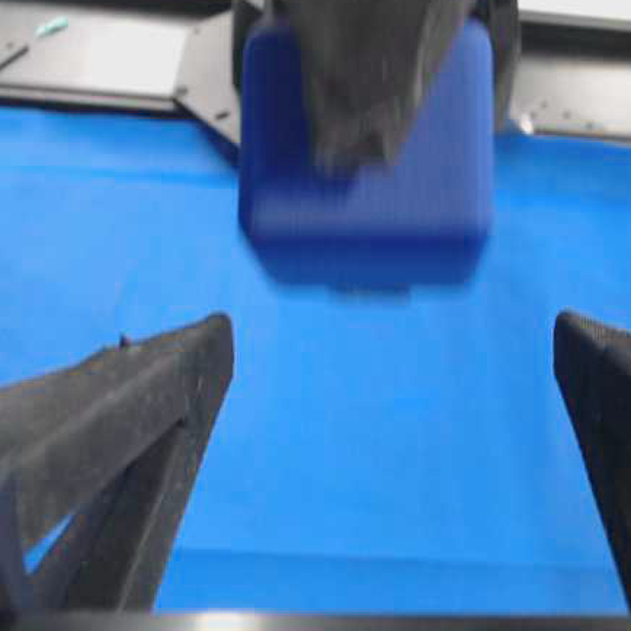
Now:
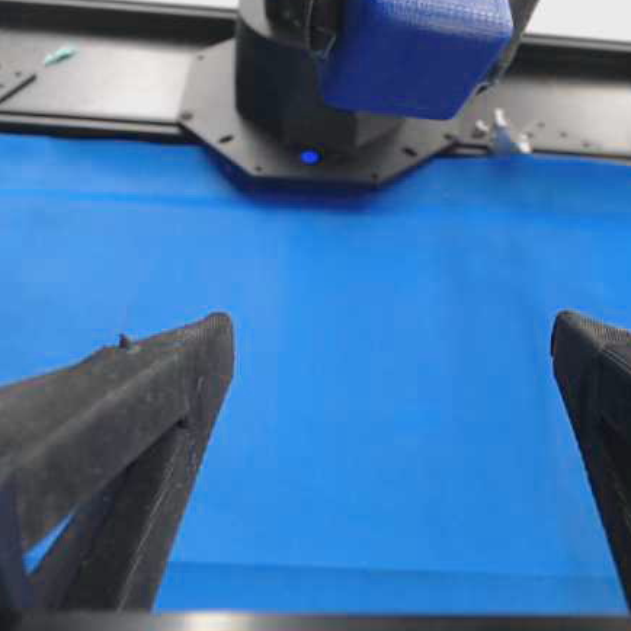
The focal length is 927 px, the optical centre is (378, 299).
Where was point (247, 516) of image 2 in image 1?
[239, 503]
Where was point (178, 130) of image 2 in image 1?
[173, 106]
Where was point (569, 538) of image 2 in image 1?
[565, 528]
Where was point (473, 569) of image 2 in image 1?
[467, 558]
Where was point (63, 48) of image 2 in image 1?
[55, 20]
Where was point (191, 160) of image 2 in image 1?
[187, 137]
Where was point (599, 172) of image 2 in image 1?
[602, 154]
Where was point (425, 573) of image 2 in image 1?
[419, 562]
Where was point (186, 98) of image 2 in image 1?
[182, 73]
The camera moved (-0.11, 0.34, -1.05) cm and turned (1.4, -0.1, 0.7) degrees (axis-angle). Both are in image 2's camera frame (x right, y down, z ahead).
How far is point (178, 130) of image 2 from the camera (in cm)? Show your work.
Match in image 1: (173, 106)
Lens distortion: small
With the camera's turn undone = (173, 106) rotated by (-1.4, 0.1, -0.7) degrees = (173, 132)
Parallax in x = 173 − 178 = -5 px, too small to triangulate
Depth ≈ 64.7 cm
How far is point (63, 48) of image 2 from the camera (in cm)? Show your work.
Match in image 1: (55, 20)
Lens distortion: small
With the camera's turn undone = (55, 20) rotated by (-1.4, 0.1, -0.7) degrees = (56, 49)
Parallax in x = 56 − 63 = -7 px, too small to triangulate
Depth ≈ 73.5 cm
